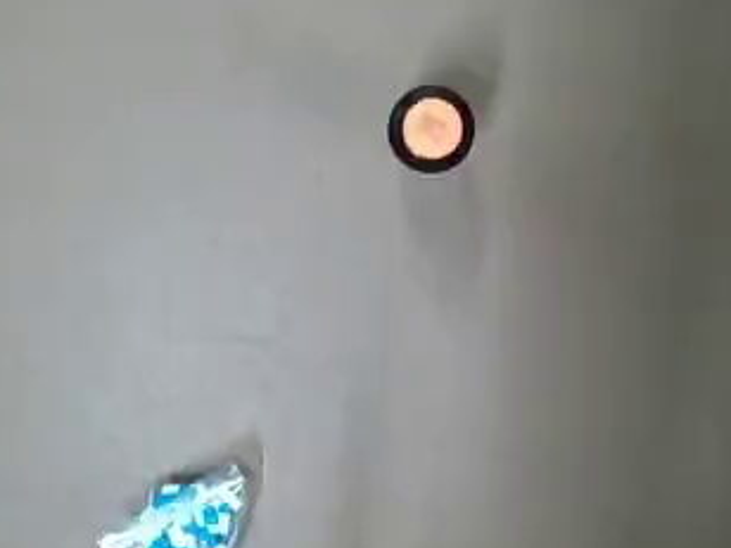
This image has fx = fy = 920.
point [566, 489] z-depth: 57 cm
distance camera to point [385, 530]: 58 cm
Euclidean distance point [385, 402] to point [566, 489]: 13 cm
point [558, 532] depth (from camera): 57 cm
point [385, 402] depth value: 57 cm
point [288, 454] depth from viewpoint: 58 cm
sensor-to-point [487, 440] distance: 57 cm
distance from camera to point [708, 347]: 55 cm
